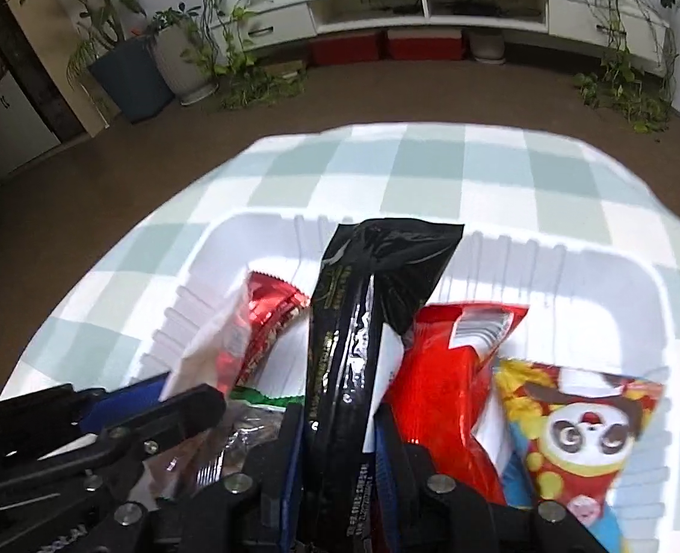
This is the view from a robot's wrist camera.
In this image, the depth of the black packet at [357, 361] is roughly 11 centimetres.
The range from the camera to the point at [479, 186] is 24 centimetres.
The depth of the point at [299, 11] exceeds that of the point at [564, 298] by 113 centimetres.
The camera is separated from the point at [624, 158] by 87 centimetres.
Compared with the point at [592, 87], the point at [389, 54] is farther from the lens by 46 centimetres.
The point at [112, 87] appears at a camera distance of 170 centimetres.
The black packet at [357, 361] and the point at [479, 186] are 18 centimetres apart.
